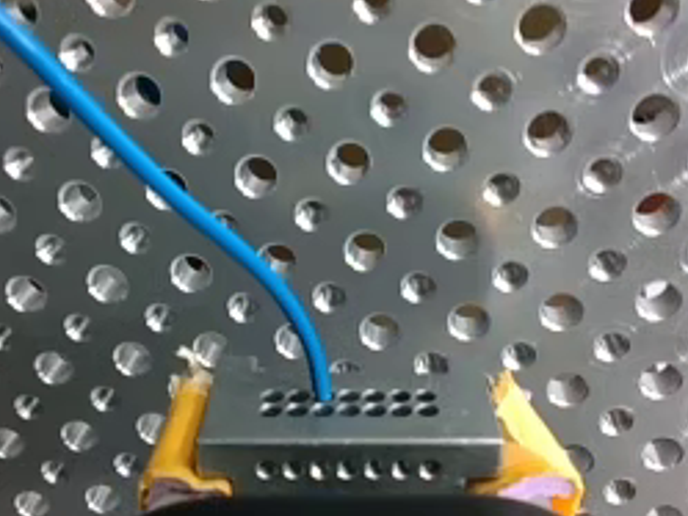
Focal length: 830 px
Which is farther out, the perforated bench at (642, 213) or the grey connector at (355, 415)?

perforated bench

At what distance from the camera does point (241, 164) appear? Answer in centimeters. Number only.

17.6

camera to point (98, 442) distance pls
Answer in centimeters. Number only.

20.9

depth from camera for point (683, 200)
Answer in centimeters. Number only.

17.1

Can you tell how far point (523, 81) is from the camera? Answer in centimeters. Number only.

16.4

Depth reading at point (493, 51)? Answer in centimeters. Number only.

16.2

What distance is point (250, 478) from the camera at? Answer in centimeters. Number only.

11.4

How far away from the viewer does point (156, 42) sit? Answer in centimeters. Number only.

16.7

